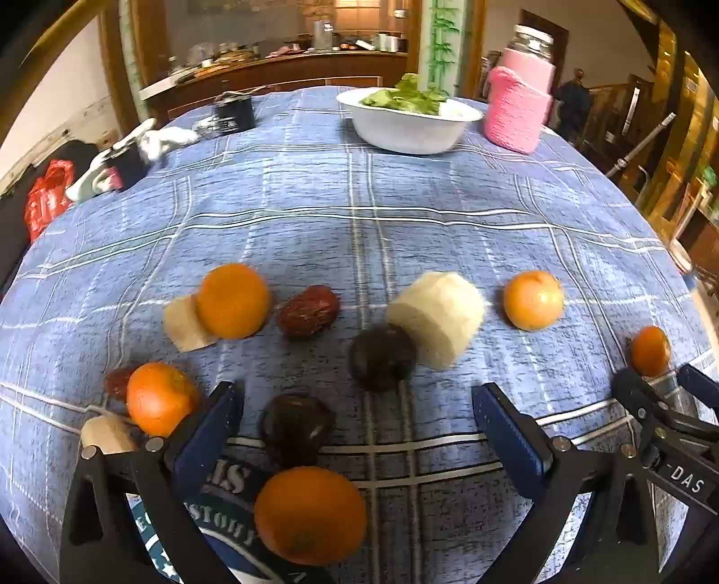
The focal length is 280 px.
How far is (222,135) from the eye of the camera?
0.30 m

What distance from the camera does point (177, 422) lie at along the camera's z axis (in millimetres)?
84

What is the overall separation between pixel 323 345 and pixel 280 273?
0.05m

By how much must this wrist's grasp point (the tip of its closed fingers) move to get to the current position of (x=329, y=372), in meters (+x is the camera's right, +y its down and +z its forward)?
(-0.012, -0.004, -0.013)

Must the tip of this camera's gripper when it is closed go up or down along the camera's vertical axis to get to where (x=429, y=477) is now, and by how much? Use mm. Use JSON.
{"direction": "down", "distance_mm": 33}

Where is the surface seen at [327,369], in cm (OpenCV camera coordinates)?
(-1.3, 3.0, 11.8)

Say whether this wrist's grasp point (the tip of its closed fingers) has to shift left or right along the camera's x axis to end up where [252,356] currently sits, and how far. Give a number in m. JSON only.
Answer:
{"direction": "left", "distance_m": 0.049}

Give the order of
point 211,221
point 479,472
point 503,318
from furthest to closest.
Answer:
point 211,221, point 503,318, point 479,472

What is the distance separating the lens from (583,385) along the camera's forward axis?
0.11 meters

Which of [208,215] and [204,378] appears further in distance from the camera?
[208,215]

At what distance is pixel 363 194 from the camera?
0.20 meters

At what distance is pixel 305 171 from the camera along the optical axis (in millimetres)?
199

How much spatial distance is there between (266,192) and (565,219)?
0.869 feet

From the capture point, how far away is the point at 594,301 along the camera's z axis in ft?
0.46

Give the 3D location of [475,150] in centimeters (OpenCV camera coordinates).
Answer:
(13.9, -18.0, 27.1)

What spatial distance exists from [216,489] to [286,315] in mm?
83

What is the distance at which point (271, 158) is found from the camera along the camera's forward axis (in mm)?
195

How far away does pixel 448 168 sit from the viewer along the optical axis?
21.1 cm

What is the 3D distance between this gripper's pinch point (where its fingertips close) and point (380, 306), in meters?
0.04

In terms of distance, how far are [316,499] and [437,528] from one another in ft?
0.17

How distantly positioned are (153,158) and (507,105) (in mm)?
449

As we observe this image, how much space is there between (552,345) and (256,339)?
0.508ft

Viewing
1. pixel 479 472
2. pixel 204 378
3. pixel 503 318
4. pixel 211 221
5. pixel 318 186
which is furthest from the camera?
pixel 318 186

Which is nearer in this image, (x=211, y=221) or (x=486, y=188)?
(x=211, y=221)

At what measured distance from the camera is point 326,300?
123 mm

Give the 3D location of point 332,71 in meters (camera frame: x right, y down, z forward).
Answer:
(-0.095, -0.873, 0.773)
